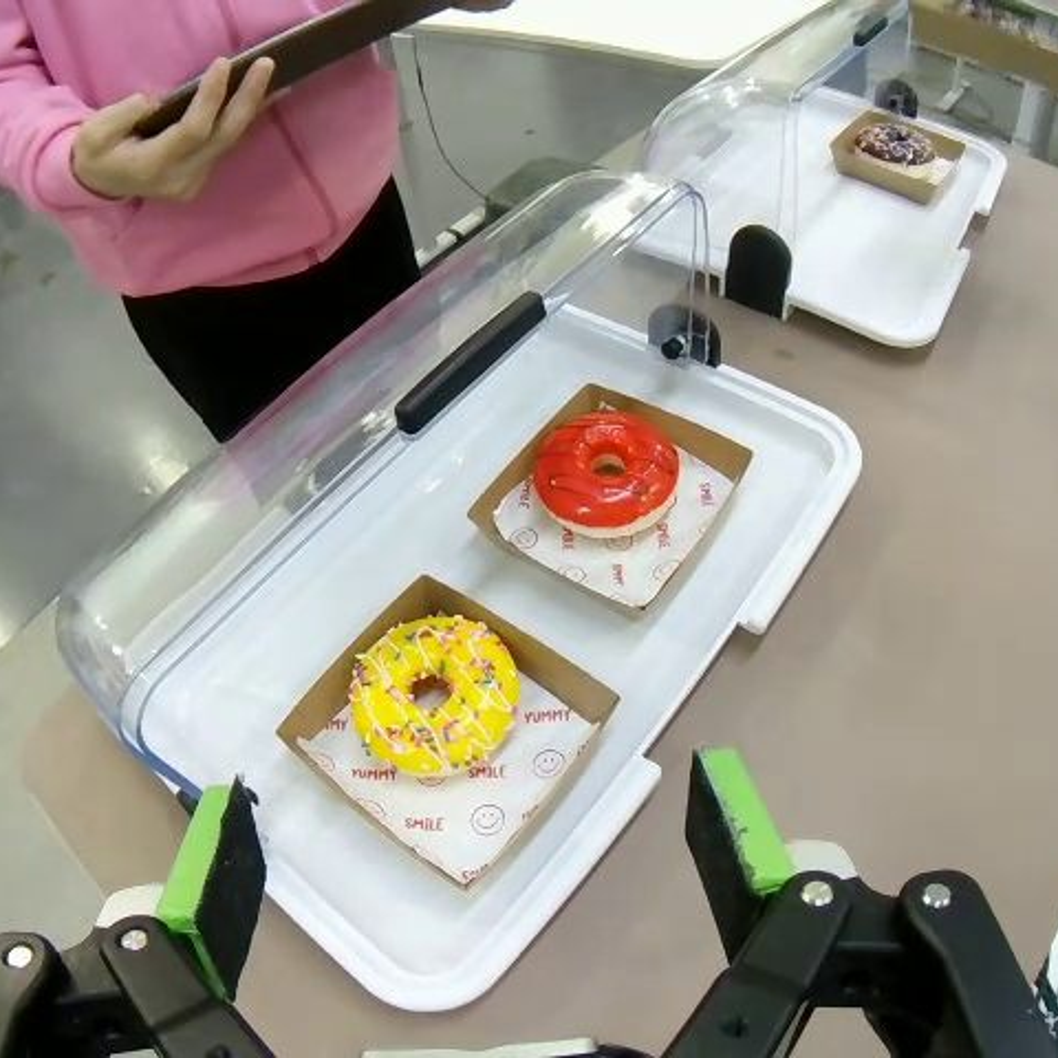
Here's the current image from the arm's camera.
the red donut at (609, 468) width estimate - 9 centimetres
the yellow donut at (452, 737) width - 9 centimetres
farthest of the chocolate donut at (898, 144) and the yellow donut at (452, 737) - The chocolate donut
